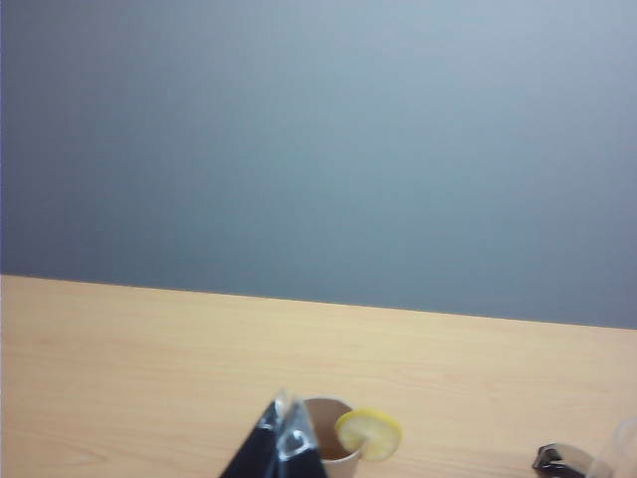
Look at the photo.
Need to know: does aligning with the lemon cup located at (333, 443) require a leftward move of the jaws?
no
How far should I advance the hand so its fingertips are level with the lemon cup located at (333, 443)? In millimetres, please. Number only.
208
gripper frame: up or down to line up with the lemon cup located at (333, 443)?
down
